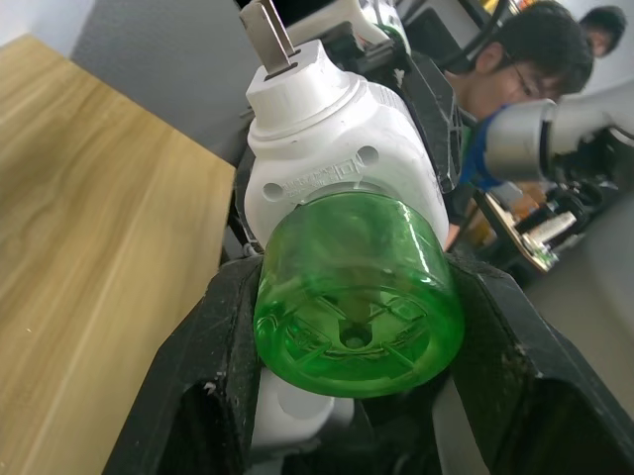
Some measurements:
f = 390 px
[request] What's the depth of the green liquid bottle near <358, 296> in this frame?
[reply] It's roughly 71 millimeters from the lens.
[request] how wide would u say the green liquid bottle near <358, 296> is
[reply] I'd estimate 38 millimeters.
